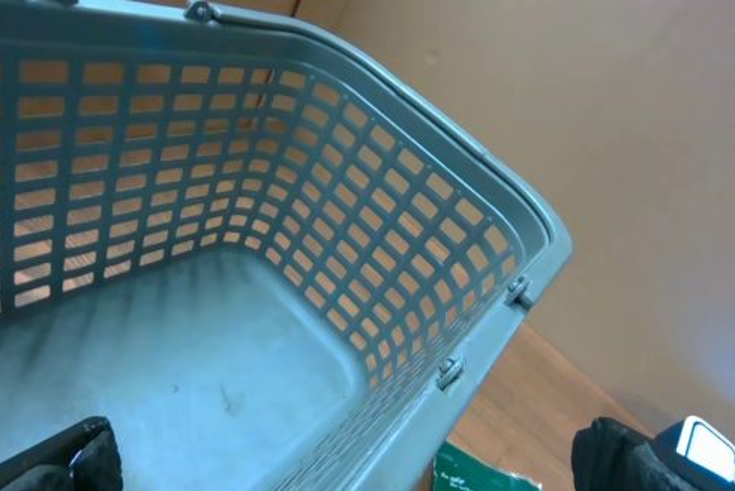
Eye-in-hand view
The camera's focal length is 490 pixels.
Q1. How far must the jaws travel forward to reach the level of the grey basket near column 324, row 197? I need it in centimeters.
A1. 38.9

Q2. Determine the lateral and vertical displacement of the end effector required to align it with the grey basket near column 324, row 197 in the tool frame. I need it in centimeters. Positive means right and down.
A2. [-2.8, 7.3]

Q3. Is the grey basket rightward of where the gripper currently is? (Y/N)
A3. N

